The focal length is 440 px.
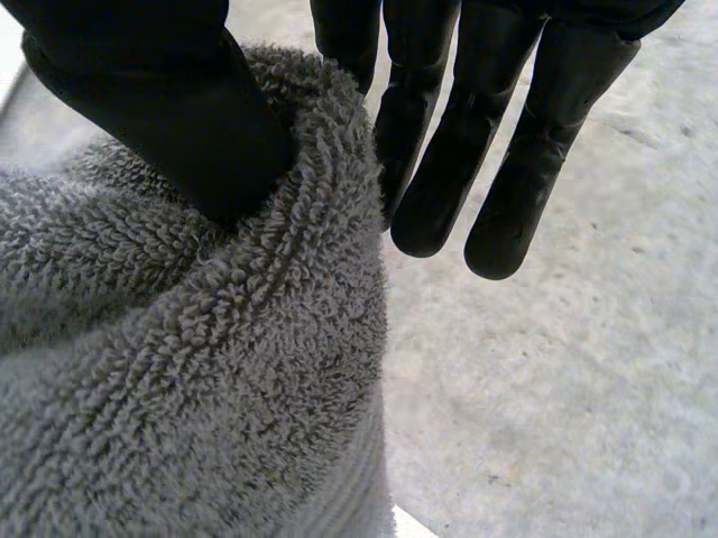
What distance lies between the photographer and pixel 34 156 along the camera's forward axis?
0.751 meters

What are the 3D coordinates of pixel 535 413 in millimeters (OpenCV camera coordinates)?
(227, 186, 552)

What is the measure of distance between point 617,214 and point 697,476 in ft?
1.045

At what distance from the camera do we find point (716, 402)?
507mm

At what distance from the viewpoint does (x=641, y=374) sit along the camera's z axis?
526 mm

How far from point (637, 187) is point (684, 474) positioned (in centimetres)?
34.3

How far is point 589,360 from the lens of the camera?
54.0 centimetres

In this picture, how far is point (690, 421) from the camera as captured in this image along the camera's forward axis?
1.680 feet

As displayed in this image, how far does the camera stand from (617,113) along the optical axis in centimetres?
54.3

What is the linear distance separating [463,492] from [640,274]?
35.1 cm

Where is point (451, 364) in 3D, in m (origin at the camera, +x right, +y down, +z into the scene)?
(0.126, 0.130, 0.578)

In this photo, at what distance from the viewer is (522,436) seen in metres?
0.554

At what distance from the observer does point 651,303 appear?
1.728 feet

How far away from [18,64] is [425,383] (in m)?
0.839

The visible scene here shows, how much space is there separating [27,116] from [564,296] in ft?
2.968

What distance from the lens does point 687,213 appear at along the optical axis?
52.1 centimetres

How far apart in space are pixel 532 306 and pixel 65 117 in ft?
2.608

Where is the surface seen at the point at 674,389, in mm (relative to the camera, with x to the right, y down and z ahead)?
(378, 147, 517)
